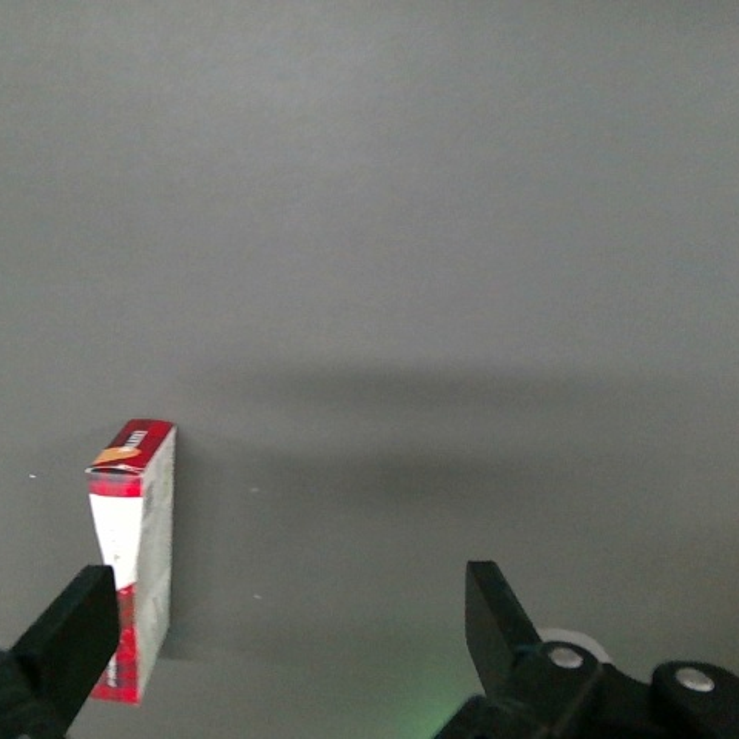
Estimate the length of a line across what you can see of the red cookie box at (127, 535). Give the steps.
Real size ~ 22.7 cm
Edge pixels: (122, 702), (132, 421)
Size in pixels = sqrt((132 - 122)**2 + (702 - 421)**2) = 281 px
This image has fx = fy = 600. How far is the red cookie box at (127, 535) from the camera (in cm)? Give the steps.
Distance = focal length * real size / size in pixels = 600 * 22.7 / 281 = 48.5 cm
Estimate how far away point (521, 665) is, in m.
0.104
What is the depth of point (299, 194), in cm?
46.8
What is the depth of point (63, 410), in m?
0.526
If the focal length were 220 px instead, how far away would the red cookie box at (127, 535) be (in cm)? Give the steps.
Distance = focal length * real size / size in pixels = 220 * 22.7 / 281 = 17.8 cm
